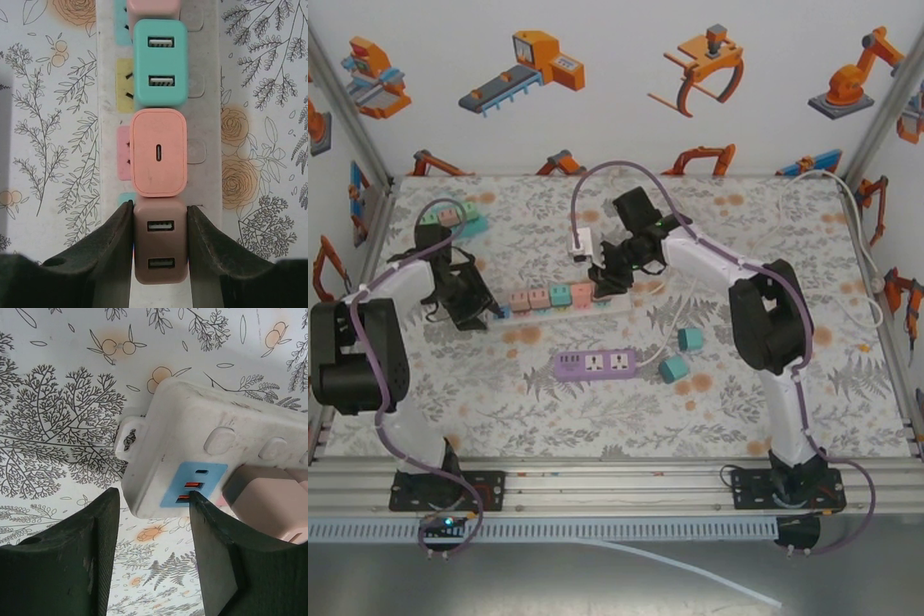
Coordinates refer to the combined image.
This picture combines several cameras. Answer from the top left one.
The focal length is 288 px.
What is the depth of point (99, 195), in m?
0.209
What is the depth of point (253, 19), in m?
0.213
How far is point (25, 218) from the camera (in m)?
0.206
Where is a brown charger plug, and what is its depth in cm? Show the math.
Position in the image: (161, 249)
Endpoints: (160, 198), (161, 283)
Apparent span = sqrt((161 - 160)^2 + (283 - 198)^2) = 85 px
True span ≈ 3.9 cm
Depth = focal length * true span / apparent span = 288 * 3.9 / 85 = 13.2 cm
